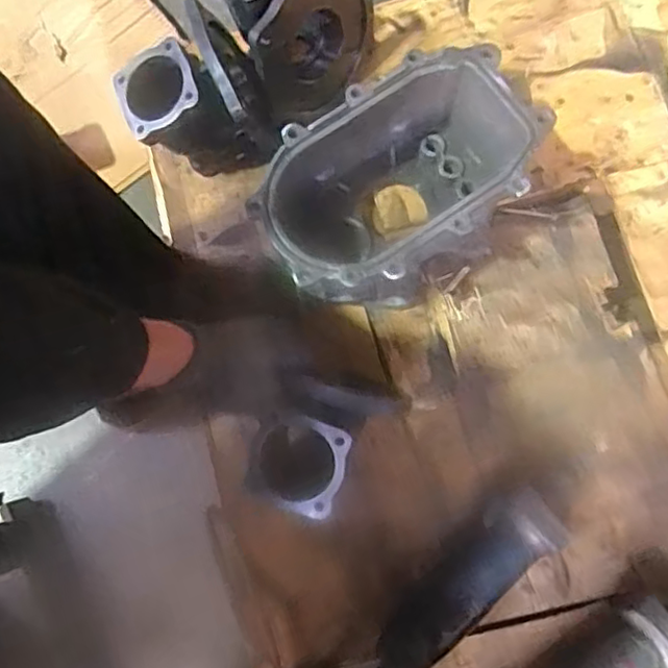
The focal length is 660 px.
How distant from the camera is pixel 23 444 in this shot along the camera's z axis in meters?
0.761

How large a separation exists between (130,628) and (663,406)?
2.090 ft

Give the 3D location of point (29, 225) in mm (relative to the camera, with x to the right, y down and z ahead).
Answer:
(-188, -67, 406)

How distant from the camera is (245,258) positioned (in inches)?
27.90

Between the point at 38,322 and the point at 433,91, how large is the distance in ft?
1.421

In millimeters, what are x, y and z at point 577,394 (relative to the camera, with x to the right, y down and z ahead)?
(246, 62, 673)

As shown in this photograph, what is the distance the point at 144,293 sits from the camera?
0.545 meters

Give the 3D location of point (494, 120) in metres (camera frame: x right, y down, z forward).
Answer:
(0.151, -0.202, 0.637)

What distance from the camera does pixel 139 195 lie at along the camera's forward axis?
867 millimetres

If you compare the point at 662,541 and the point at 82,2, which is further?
the point at 82,2

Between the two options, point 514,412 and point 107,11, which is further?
point 107,11

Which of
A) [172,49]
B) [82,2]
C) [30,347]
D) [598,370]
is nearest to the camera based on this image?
[30,347]

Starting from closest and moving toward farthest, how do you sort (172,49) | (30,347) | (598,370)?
(30,347), (172,49), (598,370)

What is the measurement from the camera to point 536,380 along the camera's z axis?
67.8 cm

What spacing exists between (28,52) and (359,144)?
0.538 m

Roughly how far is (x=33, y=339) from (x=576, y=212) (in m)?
0.566

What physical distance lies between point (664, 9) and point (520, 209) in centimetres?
29.0

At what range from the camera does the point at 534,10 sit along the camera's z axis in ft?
2.533

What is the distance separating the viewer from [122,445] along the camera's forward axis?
2.516 ft

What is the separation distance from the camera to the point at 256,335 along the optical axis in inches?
20.56

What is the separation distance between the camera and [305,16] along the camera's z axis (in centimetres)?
65.7

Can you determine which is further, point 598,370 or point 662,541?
point 598,370

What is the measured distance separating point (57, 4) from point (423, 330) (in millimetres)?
673
